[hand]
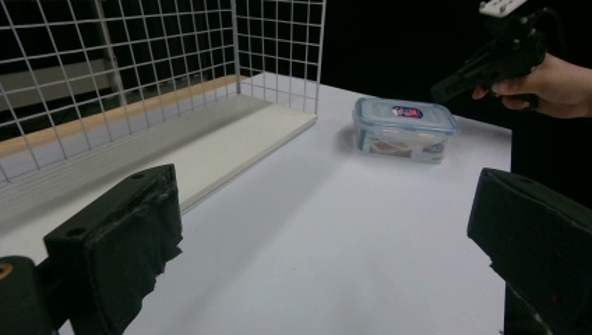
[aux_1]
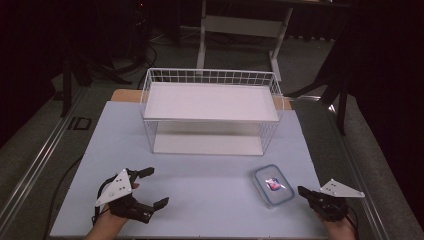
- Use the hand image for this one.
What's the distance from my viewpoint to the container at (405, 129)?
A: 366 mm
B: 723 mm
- A
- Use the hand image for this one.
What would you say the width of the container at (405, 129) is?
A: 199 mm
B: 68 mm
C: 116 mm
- C
